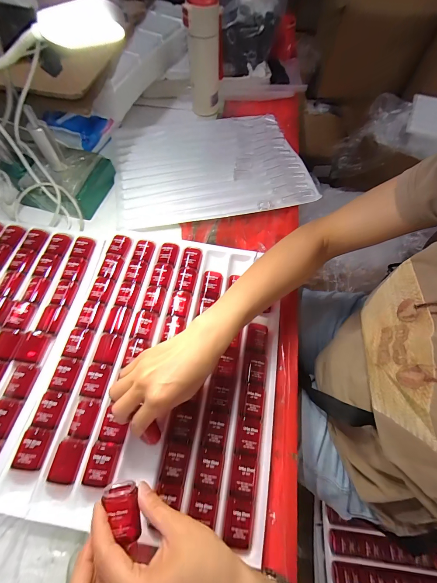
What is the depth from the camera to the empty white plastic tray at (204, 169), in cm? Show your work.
Edges: (118, 210), (321, 195)
Physical span parallel to the image plane ≈ 43.3 cm
Span in pixels = √((321 - 118)² + (210 - 195)²) = 204 px
Focal length ≈ 250 px
Distance = focal length · physical span / span in pixels = 250 · 43.3 / 204 = 53.1 cm
